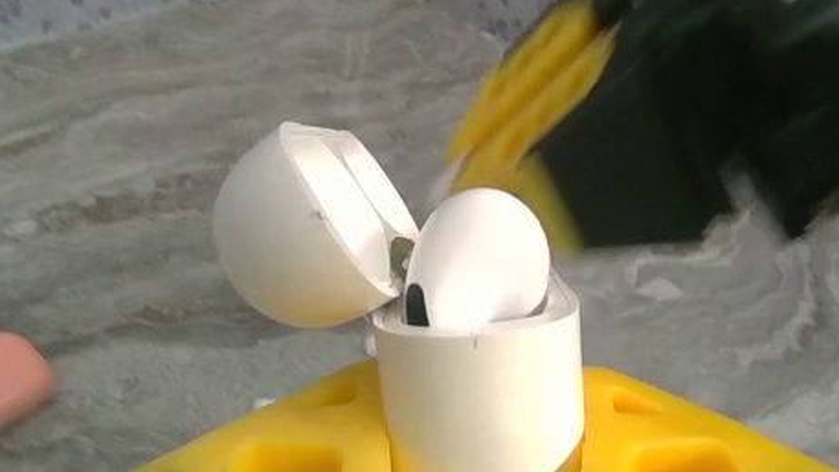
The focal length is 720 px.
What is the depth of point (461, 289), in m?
0.073
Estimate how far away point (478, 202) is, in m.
0.077
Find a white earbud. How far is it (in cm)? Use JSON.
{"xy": [480, 261], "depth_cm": 7.4}
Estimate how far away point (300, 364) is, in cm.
38.2
